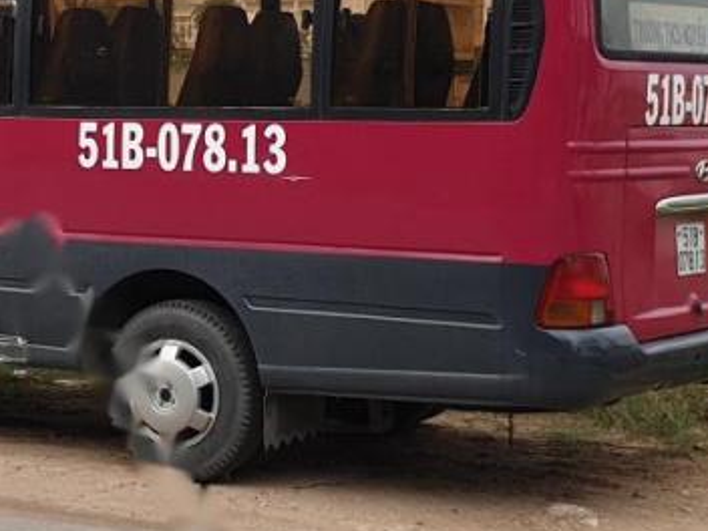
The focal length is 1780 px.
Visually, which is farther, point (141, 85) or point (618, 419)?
point (618, 419)

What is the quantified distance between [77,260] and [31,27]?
1.07m

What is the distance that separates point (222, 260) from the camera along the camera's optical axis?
744 centimetres

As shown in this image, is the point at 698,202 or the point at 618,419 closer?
the point at 698,202

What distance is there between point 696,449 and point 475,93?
2516mm

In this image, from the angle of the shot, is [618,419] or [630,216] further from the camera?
[618,419]

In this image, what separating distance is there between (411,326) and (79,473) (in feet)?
5.66

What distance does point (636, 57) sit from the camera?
7.11m

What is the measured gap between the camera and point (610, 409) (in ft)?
29.6

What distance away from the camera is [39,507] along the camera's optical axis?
7.07m

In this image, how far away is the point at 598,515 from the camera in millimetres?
7326

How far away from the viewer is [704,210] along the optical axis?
7.62m

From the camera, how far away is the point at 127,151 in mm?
7603

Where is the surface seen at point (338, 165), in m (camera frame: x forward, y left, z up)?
(7.17, 0.06, 0.40)

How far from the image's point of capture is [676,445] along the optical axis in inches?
341

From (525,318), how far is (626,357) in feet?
1.41

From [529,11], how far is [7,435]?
3527 mm

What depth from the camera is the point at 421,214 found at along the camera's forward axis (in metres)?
7.02

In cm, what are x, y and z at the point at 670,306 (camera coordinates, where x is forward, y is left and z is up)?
(741, -127, -16)

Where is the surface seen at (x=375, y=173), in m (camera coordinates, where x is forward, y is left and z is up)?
(7.09, -0.08, 0.36)

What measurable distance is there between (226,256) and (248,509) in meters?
1.05
